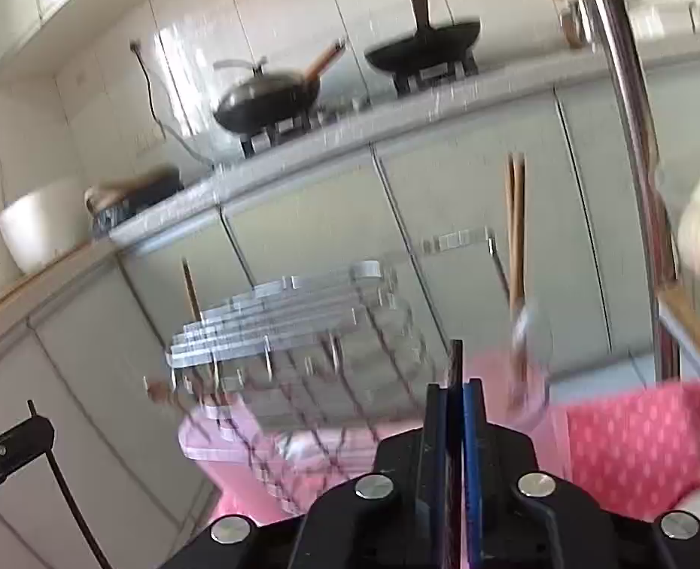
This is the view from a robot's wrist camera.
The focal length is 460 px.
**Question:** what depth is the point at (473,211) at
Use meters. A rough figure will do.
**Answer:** 0.95 m

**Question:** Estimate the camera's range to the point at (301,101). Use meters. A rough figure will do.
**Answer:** 1.17 m

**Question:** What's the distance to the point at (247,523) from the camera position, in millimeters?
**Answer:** 73 mm

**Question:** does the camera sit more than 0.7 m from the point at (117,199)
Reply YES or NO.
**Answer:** YES

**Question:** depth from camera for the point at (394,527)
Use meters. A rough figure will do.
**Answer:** 0.07 m

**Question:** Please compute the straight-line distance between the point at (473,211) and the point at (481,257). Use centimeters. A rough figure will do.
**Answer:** 11 cm

